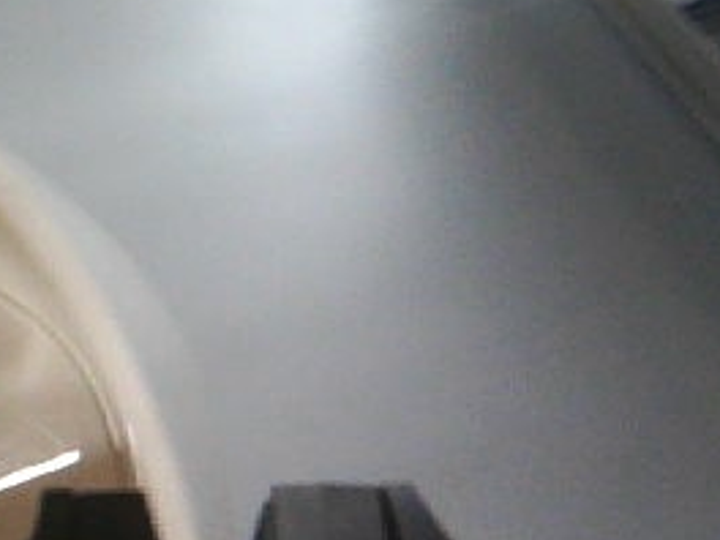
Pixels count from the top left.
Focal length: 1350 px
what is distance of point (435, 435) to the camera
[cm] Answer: About 126.9 cm
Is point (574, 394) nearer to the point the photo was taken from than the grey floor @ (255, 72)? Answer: Yes
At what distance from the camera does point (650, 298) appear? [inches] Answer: About 53.7 in
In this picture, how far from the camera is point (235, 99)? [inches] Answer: About 61.0 in
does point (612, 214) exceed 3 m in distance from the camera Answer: No
